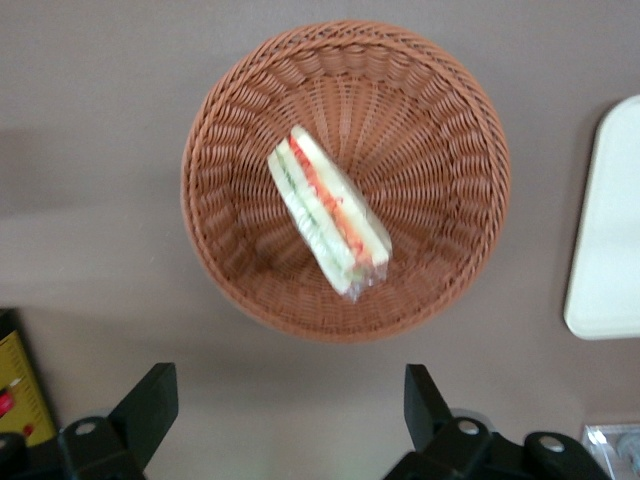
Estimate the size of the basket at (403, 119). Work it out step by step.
Actual size ≈ 28.6 cm
Edges: (182, 181), (509, 181)
Size in pixels = 509 − 182 = 327 px
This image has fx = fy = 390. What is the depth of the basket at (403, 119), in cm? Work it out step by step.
Depth = focal length × actual size ÷ size in pixels = 390 × 28.6 ÷ 327 = 34.1 cm
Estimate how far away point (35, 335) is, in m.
0.46
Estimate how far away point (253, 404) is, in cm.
49.9
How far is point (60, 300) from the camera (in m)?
0.44
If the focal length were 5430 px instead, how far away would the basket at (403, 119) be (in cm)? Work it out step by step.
Depth = focal length × actual size ÷ size in pixels = 5430 × 28.6 ÷ 327 = 474.9 cm
